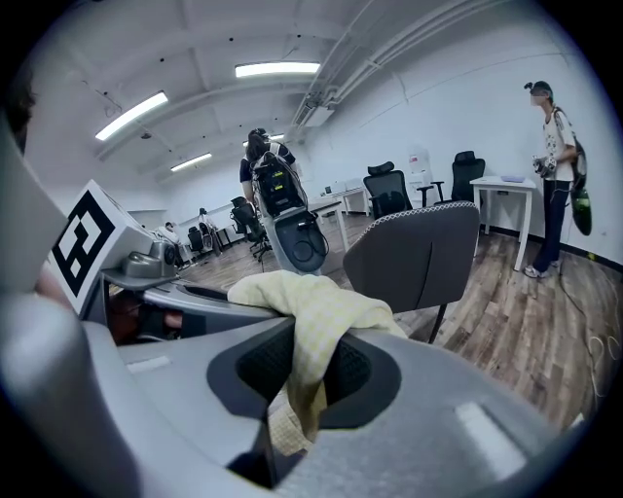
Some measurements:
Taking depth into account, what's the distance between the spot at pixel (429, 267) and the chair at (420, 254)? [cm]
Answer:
approx 6.3 centimetres
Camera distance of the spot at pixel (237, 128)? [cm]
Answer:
Around 315.5 centimetres.
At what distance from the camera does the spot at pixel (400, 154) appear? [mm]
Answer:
Its depth is about 2114 millimetres.
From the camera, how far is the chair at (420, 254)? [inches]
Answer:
The camera is 12.1 inches from the chair at (420, 254).
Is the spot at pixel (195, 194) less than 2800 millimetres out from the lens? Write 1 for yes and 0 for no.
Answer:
0
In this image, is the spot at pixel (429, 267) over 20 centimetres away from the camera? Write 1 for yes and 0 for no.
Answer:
1
